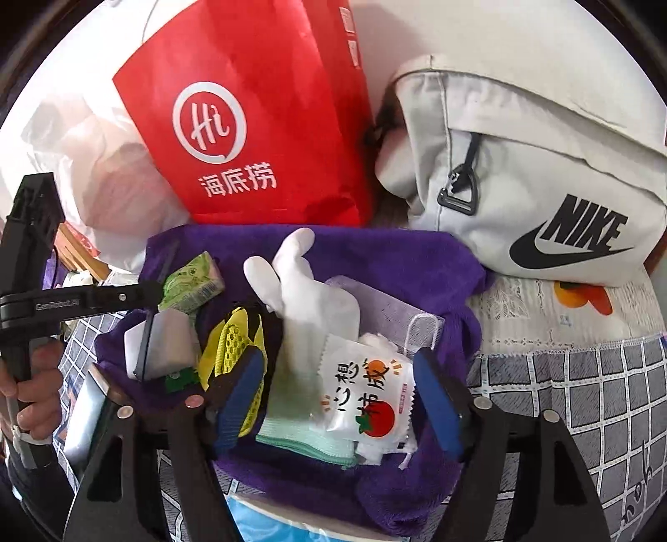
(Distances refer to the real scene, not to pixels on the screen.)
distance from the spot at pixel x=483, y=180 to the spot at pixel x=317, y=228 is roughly 15.0 cm
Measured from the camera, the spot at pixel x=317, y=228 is 23.4 cm away.
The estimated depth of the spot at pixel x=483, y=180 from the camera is 15.6 cm.
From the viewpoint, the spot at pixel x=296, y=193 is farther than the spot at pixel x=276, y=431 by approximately 7.1 cm.
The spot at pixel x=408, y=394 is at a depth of 14.0 cm.
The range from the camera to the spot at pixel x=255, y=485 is 10.8 cm.
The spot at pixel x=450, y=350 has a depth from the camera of 14.6 cm.
